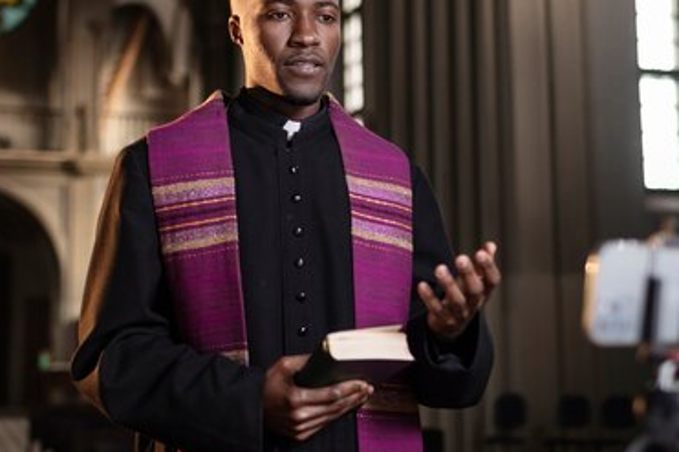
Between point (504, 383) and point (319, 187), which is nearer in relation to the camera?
point (319, 187)

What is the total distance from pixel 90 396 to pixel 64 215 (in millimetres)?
21388

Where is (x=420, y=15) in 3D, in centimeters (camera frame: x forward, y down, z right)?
(1248, -228, 87)

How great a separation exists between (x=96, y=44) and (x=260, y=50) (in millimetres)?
22318

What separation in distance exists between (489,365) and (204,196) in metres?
0.65

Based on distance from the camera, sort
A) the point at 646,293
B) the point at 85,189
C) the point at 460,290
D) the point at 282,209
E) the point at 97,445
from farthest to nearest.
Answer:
the point at 85,189 → the point at 97,445 → the point at 282,209 → the point at 460,290 → the point at 646,293

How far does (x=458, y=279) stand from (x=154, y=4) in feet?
79.7

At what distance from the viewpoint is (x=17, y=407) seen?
25.6 metres

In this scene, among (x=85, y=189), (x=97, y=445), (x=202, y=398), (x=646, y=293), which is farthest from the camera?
(x=85, y=189)

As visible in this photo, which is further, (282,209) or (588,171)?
(588,171)

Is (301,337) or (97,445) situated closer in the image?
(301,337)

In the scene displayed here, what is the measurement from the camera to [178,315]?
2286mm

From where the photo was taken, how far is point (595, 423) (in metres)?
11.9

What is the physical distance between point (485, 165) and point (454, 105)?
31.3 inches

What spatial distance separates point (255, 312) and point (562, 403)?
900cm

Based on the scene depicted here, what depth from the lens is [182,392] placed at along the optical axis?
2006 millimetres

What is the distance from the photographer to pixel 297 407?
1.87 meters

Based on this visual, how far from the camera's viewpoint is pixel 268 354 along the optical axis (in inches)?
89.4

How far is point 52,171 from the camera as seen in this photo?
75.1 ft

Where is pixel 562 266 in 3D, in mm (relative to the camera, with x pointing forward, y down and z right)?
(11890, 413, 2296)

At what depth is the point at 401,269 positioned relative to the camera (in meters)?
2.40

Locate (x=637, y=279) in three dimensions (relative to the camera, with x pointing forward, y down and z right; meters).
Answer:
(1.14, 0.05, 0.29)

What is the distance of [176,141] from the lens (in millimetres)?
2332
